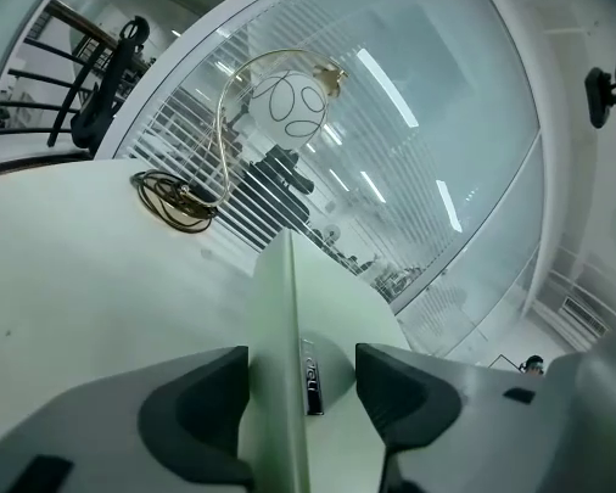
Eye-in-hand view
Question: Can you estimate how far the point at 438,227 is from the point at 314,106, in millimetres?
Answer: 620

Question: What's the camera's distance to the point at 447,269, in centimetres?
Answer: 67.8

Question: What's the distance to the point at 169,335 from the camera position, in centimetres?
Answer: 13.0

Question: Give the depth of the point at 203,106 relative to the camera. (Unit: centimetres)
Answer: 31.6

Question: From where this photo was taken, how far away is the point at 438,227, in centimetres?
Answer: 60.9

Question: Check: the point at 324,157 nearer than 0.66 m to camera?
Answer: yes

